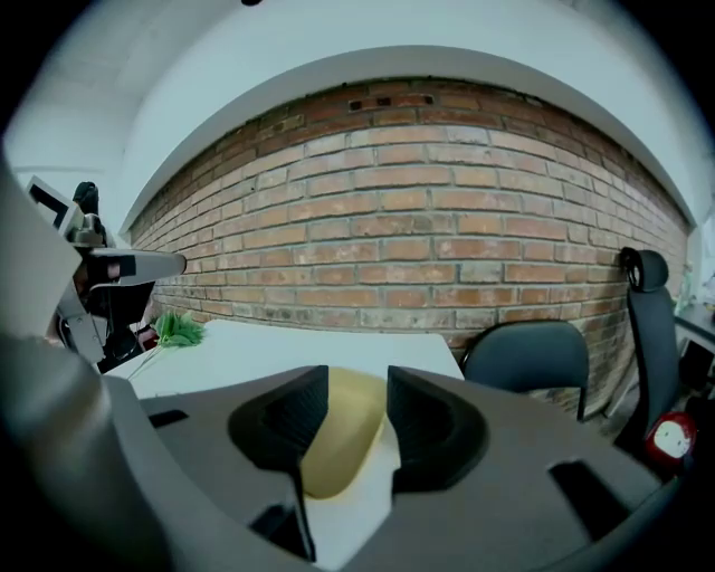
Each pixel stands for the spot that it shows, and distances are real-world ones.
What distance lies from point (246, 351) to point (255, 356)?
4.3 centimetres

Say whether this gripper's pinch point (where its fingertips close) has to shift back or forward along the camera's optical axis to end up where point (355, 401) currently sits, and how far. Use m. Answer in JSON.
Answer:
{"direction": "forward", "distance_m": 0.105}

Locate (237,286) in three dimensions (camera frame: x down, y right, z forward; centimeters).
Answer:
(0.8, -41.2, 50.3)

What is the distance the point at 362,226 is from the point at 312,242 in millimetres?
135

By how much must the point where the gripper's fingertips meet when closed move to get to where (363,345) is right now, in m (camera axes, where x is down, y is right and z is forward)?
(0.092, 0.019, 0.278)

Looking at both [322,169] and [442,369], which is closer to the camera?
[442,369]

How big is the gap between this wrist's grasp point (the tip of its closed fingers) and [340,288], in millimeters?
324

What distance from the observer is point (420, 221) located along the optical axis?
354mm

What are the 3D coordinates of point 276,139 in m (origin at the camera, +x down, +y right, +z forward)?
(-0.428, -0.241, 0.377)

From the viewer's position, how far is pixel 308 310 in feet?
1.499

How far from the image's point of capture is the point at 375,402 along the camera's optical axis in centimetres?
20.5

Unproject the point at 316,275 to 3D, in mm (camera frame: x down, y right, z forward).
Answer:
(-23, -108, 431)

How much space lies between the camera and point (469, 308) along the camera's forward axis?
0.367 metres

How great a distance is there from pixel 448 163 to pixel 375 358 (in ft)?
1.527

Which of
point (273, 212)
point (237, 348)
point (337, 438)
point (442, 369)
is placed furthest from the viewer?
point (273, 212)

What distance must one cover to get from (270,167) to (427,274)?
20.45 inches

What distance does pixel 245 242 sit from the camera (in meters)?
0.462

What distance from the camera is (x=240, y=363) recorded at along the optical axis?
1.054ft

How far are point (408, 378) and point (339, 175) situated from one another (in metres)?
0.433

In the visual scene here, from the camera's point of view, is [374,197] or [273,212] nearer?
[374,197]

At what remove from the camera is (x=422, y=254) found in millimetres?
368

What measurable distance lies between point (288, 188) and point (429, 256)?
402mm

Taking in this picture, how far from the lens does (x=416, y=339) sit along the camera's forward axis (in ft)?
1.271

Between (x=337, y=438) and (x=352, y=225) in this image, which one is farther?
(x=352, y=225)

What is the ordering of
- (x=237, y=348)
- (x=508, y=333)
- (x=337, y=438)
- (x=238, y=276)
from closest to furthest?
1. (x=337, y=438)
2. (x=508, y=333)
3. (x=237, y=348)
4. (x=238, y=276)

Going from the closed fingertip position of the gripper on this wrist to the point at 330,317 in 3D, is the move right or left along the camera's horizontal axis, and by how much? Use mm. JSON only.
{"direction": "left", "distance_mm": 70}

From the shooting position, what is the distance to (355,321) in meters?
0.434
